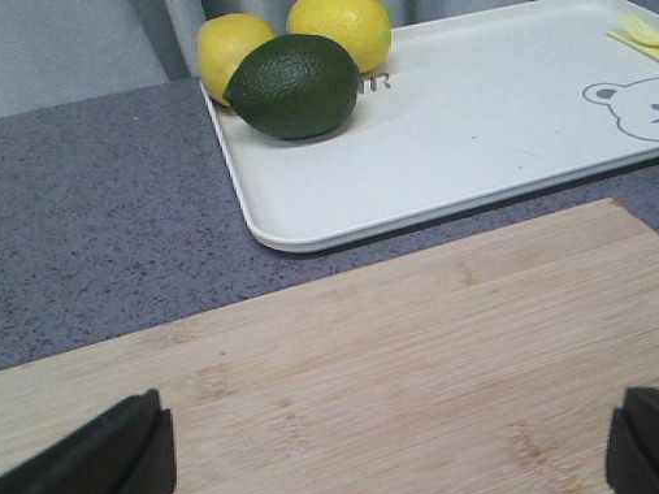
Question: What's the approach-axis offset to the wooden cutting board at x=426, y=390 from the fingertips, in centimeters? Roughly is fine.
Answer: 12 cm.

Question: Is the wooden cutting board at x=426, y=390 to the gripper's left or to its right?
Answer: Right.

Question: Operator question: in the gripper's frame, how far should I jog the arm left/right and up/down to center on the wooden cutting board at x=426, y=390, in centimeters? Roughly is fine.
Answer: 2 cm right, 5 cm down.

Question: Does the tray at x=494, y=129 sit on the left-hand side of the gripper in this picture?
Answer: No.

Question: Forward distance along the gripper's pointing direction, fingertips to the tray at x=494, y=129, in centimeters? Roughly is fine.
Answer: 34 cm.

